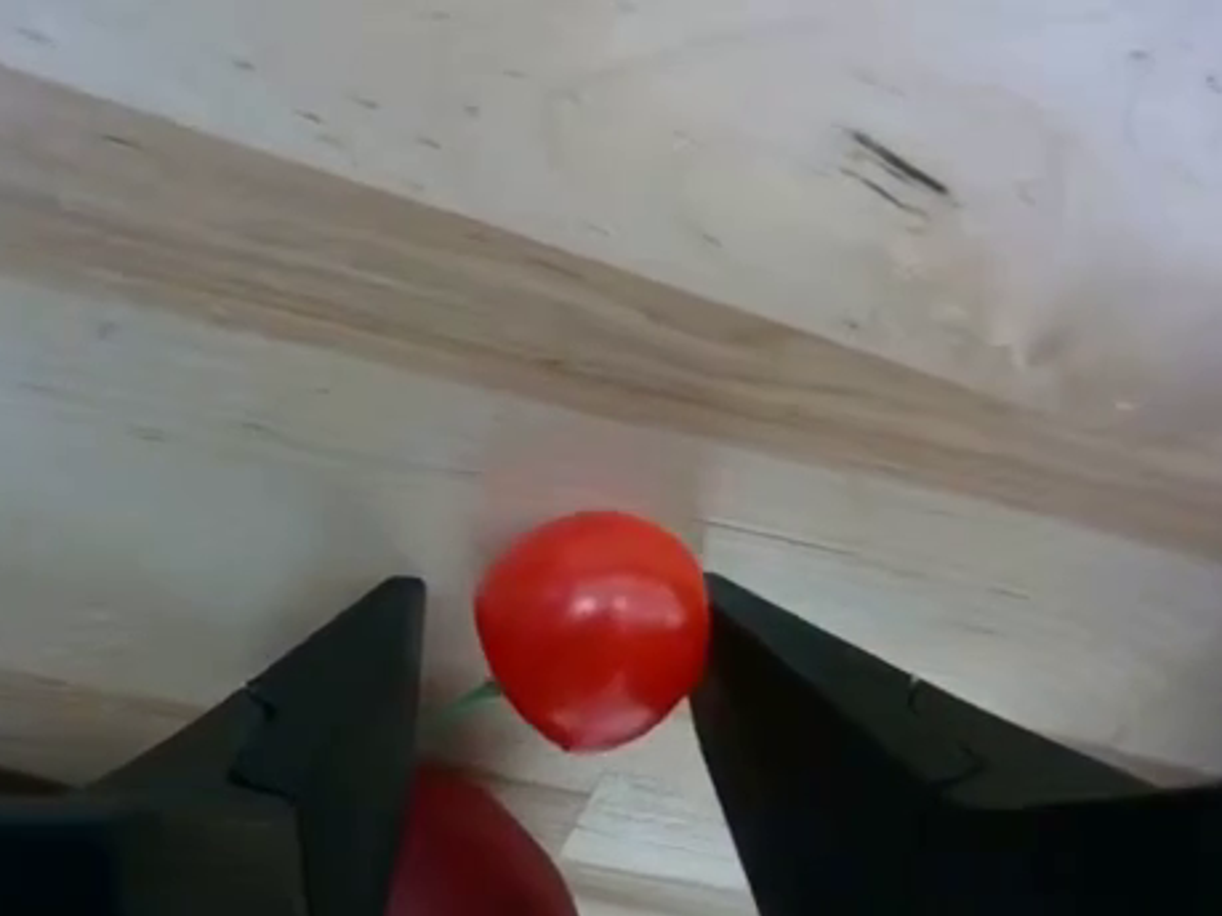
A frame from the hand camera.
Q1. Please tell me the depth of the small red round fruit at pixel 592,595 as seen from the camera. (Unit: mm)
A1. 88 mm

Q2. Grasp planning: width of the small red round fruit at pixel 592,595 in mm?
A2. 25 mm

